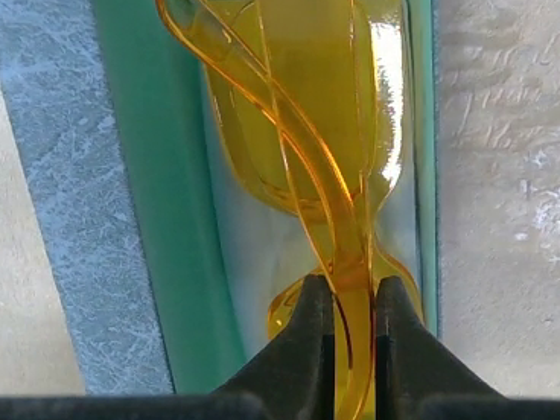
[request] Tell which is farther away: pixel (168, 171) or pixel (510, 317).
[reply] pixel (510, 317)
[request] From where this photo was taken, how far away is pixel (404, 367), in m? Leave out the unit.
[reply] 0.088
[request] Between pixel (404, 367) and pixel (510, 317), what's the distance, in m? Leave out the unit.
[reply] 0.111
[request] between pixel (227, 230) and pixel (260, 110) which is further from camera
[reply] pixel (227, 230)
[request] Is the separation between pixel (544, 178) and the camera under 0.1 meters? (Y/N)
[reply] N
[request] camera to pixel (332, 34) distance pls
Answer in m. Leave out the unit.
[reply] 0.138
